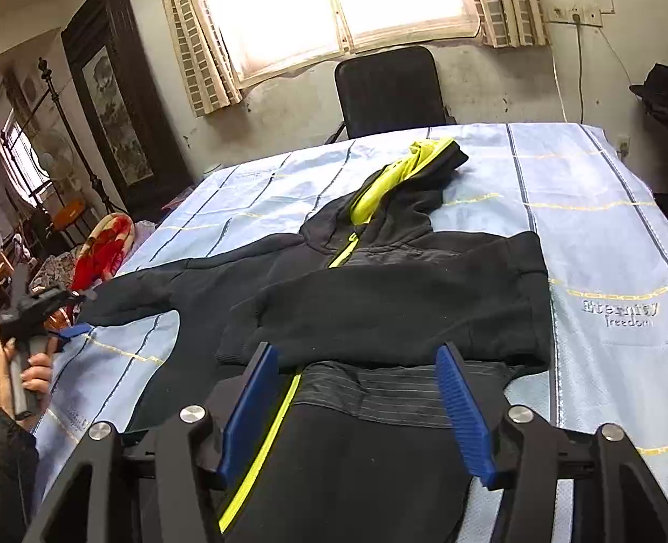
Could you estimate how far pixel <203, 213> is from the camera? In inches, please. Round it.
Looks like 26 in.

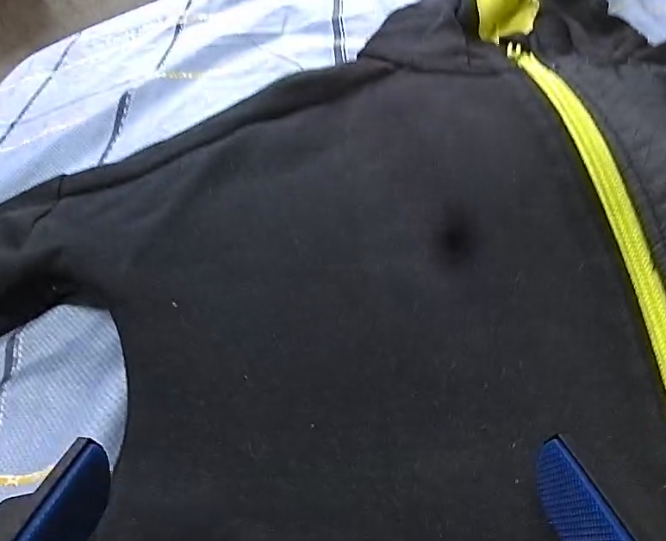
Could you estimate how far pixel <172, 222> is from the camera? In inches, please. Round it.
Looks like 9 in.

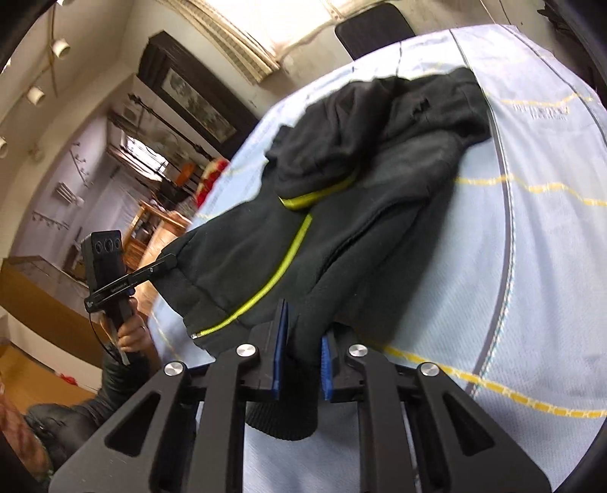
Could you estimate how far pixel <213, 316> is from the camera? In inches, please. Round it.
Looks like 9 in.

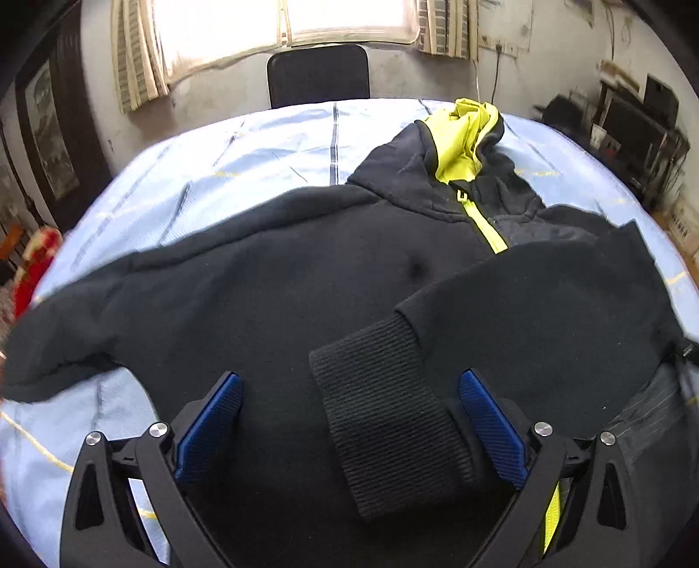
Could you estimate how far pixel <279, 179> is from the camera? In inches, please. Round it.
Looks like 9 in.

